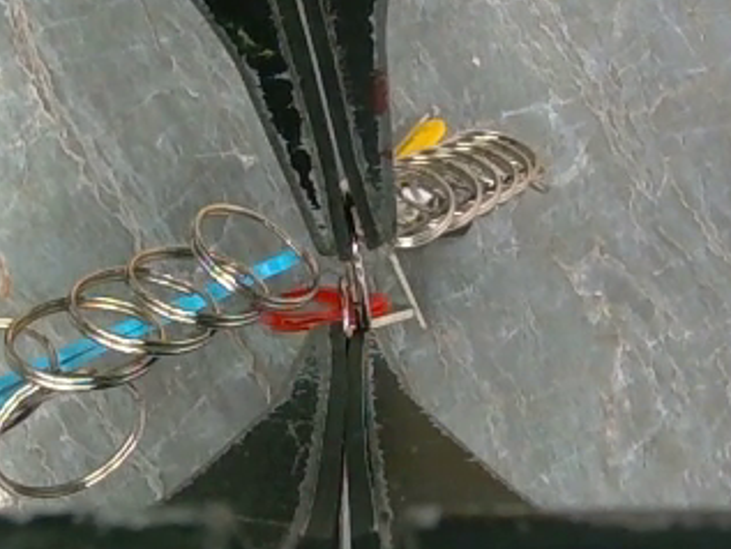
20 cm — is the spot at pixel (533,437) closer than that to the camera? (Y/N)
N
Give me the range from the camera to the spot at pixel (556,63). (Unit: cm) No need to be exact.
35 cm
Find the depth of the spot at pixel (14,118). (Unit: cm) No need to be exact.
28 cm
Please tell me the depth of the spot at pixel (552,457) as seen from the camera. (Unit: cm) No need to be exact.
34 cm
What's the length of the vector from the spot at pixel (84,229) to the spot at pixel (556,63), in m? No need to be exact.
0.19 m
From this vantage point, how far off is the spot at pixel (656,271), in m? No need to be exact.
0.36 m
